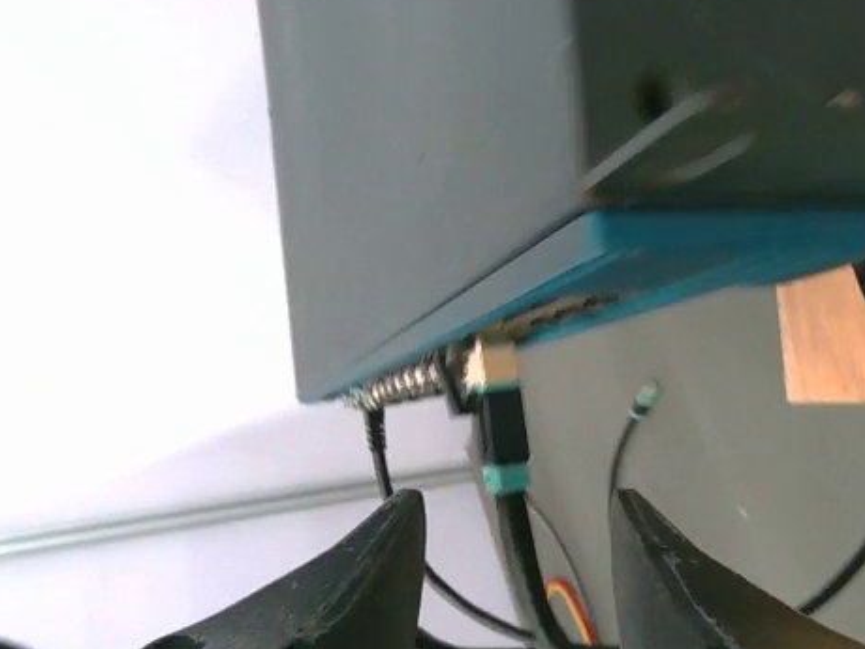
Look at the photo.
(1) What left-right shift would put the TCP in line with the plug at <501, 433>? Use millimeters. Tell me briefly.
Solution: 3 mm to the left, approximately.
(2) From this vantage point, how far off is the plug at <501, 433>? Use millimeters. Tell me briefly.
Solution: Estimated at 150 mm.
